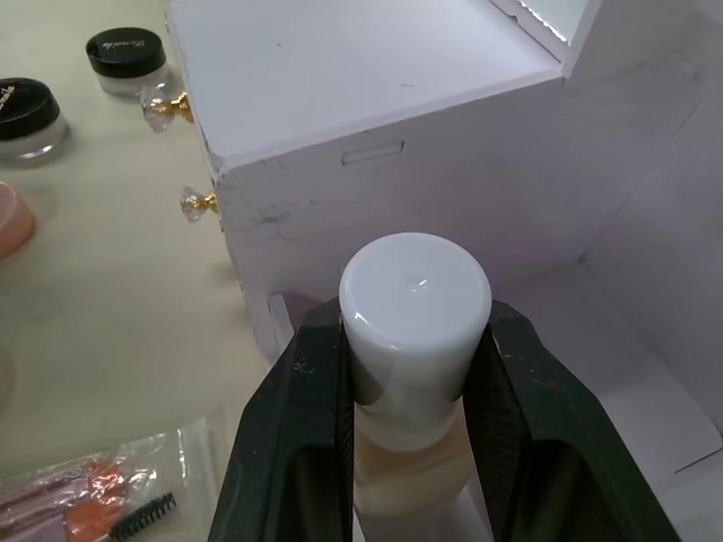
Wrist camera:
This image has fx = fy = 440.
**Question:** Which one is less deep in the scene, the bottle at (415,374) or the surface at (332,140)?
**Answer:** The bottle at (415,374)

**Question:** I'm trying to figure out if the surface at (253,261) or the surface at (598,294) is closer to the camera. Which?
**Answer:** The surface at (253,261)

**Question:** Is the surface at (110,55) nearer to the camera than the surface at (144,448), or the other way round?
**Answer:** The surface at (144,448)

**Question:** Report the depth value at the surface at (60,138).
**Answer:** Approx. 11.4 inches

